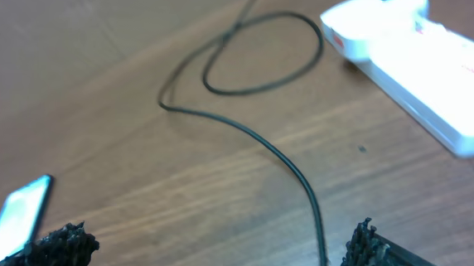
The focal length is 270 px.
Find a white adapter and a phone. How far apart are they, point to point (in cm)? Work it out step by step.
White adapter: at (426, 65), depth ~ 20.0 cm
Phone: at (17, 224), depth ~ 32.7 cm
Gap in the image plane ~ 43.4 cm
Depth gap = 32.7 - 20.0 = 12.7 cm
Straight-line distance = sqrt(gap in the image plane**2 + depth gap**2) = sqrt(43.4**2 + 12.7**2) = 45.2 cm
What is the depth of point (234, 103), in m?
0.31
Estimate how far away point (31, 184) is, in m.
0.37
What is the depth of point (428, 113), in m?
0.18
